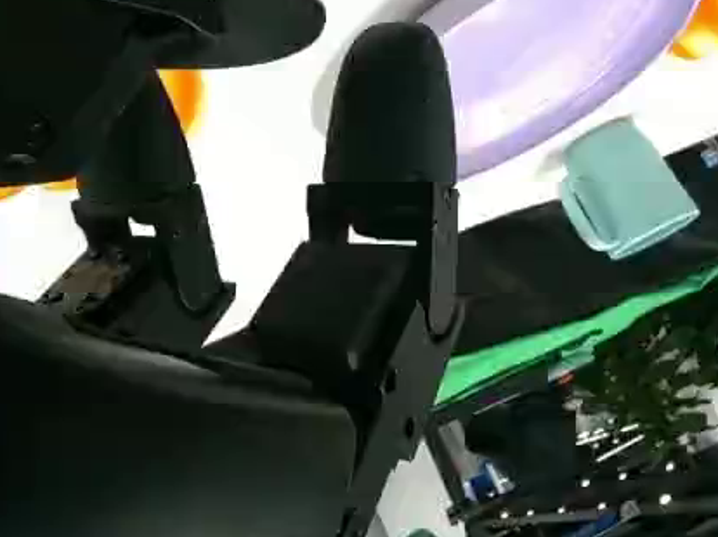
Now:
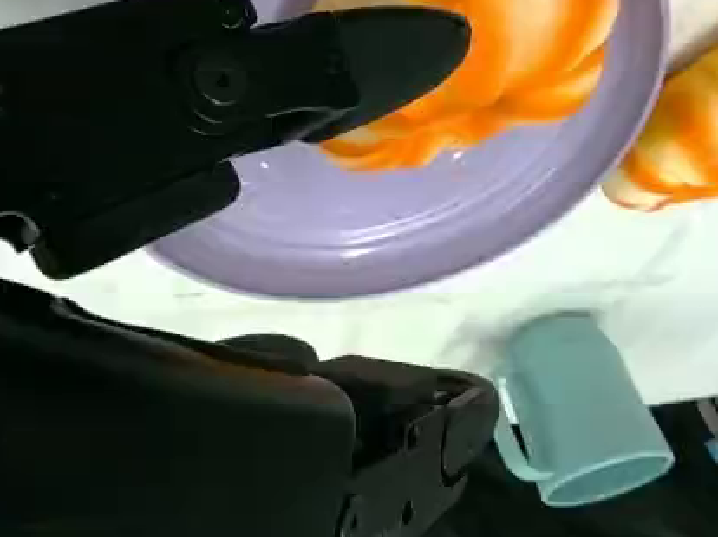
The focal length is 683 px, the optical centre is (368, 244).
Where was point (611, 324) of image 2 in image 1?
[642, 118]
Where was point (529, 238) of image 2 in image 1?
[603, 104]
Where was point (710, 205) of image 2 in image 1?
out of view
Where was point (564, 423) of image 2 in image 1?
[623, 206]
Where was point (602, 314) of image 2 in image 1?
[635, 114]
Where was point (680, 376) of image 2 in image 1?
[689, 132]
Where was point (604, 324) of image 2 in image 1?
[637, 121]
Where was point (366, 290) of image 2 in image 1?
[493, 164]
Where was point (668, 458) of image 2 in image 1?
[696, 212]
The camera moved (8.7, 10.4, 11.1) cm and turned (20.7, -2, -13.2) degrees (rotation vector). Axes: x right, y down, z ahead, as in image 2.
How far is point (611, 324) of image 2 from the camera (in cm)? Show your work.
Same point in image 1: (642, 118)
Lens distortion: small
Corrected for the turn = (642, 118) rotated by (-20.7, 2, 13.2) degrees = (668, 437)
Parallax in y = 437 - 324 = 113 px
Pixels from centre = 437 - 244 = 193 px
Depth = (focal length * move down - pixels from centre * move ahead) / parallax = (683 * 10.4 - 193 * 11.1) / 113 = (7103.2 - 2142.3) / 113 = 4960.9 / 113 = 43.9 cm
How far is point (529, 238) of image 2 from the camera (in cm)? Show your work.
Same point in image 1: (603, 104)
Lens distortion: small
Corrected for the turn = (603, 104) rotated by (-20.7, 2, 13.2) degrees = (629, 413)
Parallax in y = 413 - 238 = 175 px
Pixels from centre = 413 - 244 = 169 px
Depth = (focal length * move down - pixels from centre * move ahead) / parallax = (683 * 10.4 - 169 * 11.1) / 175 = (7103.2 - 1875.9) / 175 = 5227.3 / 175 = 29.9 cm
